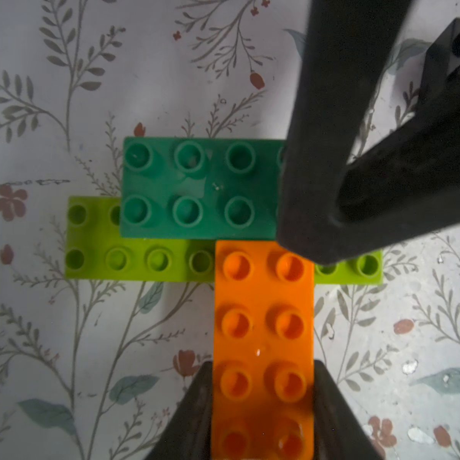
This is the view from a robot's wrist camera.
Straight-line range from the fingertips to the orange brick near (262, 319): 3.0 centimeters.
